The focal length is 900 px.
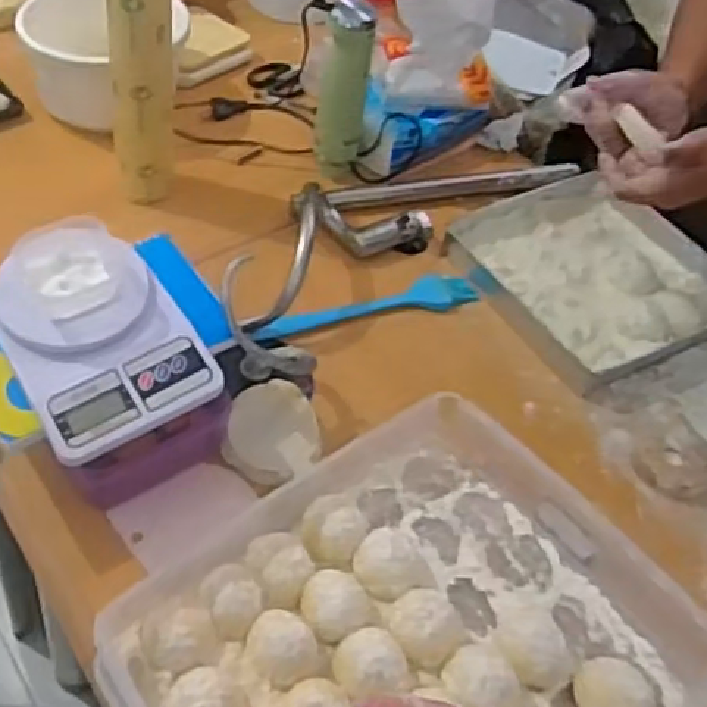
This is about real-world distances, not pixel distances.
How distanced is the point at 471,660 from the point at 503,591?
8.6 centimetres

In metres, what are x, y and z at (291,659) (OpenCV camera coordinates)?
(-0.047, 0.212, 0.669)

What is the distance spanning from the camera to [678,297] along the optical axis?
99.4 cm

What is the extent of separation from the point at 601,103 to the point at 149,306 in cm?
45.2

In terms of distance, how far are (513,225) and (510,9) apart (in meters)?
0.414

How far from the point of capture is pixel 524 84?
46.44 inches

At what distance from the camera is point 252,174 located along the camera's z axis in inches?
41.26

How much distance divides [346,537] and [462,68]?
59.2 cm

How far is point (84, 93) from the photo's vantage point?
1027 mm

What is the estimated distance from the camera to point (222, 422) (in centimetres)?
77.3

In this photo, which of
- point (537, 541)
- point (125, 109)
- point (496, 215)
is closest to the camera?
point (537, 541)

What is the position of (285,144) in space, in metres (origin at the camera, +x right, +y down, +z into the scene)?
(-0.084, -0.260, 1.096)

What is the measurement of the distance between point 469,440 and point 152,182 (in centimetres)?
46.9

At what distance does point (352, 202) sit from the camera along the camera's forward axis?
100.9cm

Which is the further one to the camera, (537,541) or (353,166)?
(353,166)

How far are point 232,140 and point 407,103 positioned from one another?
220 mm

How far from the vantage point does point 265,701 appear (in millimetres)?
664

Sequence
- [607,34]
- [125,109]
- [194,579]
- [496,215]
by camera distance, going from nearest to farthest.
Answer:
[194,579], [125,109], [496,215], [607,34]

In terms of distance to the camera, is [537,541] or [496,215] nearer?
[537,541]

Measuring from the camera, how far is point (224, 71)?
1.197 metres

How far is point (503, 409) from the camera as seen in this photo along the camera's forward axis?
2.994 feet

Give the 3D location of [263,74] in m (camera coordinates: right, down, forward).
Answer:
(-0.122, -0.385, 1.199)

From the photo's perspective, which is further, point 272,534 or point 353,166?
point 353,166
